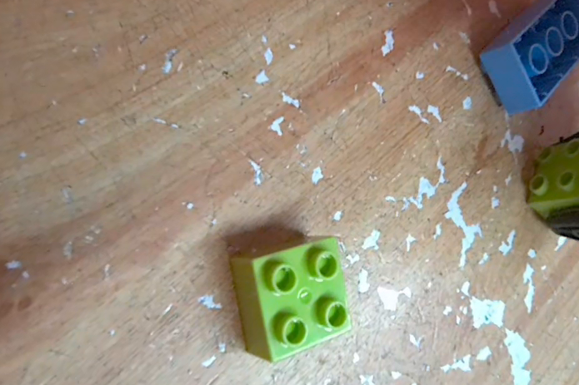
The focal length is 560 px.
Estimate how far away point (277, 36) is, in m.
0.20
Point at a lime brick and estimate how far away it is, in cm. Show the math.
Location: (288, 284)
Edges: (240, 311), (346, 290)
Size in the image = √((346 - 240)² + (311 - 290)²) = 108 px
True size ≈ 3.6 cm
Depth = focal length · true size / size in the image = 560 · 3.6 / 108 = 18.7 cm
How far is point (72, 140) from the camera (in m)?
0.16
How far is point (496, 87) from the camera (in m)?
0.26
